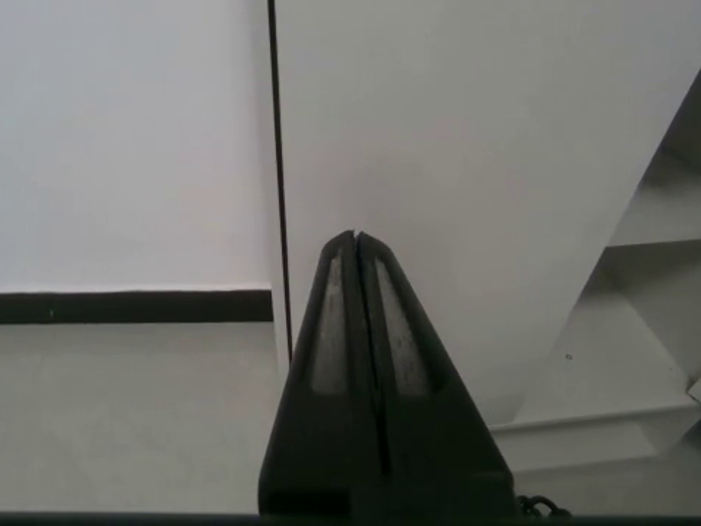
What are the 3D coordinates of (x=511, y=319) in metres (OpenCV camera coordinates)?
(0.105, 0.037, 0.322)

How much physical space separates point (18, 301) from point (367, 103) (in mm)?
585

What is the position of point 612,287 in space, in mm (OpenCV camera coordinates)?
(301, 28, 571)

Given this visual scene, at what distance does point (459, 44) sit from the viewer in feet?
0.618

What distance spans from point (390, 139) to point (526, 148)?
6.5cm

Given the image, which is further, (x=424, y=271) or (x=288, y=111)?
(x=424, y=271)

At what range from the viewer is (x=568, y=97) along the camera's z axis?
0.698ft

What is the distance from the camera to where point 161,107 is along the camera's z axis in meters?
0.447

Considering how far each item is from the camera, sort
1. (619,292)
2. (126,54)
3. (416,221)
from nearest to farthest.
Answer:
(416,221) < (126,54) < (619,292)

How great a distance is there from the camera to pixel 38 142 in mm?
460

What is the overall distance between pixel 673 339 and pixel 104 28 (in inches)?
24.14

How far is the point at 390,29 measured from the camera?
0.179 metres

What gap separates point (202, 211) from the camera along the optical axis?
0.526 metres

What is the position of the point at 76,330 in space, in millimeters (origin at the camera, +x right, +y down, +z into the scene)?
(-357, 89, 597)

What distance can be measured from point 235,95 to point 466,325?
0.299 m

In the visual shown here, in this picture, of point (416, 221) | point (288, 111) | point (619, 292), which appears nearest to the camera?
point (288, 111)

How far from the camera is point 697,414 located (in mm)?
482

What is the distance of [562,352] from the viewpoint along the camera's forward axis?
504 millimetres

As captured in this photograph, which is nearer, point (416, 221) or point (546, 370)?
point (416, 221)

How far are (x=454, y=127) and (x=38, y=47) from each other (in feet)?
1.310

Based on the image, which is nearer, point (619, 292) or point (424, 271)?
point (424, 271)

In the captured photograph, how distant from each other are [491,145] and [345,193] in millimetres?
70

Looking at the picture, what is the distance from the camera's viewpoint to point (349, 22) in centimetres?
17.4
